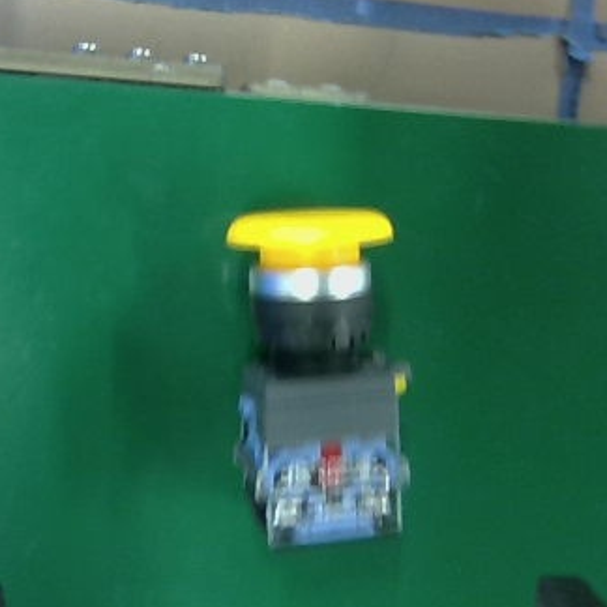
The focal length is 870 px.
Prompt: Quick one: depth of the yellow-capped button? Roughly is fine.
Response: About 22 cm.

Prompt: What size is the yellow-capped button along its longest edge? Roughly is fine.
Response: About 4 cm.

